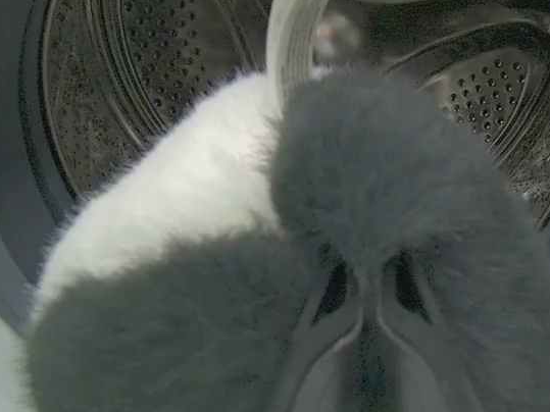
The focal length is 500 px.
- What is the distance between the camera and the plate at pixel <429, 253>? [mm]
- I can't see the plate here.
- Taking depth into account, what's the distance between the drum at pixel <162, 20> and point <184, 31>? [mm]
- Approximately 24mm
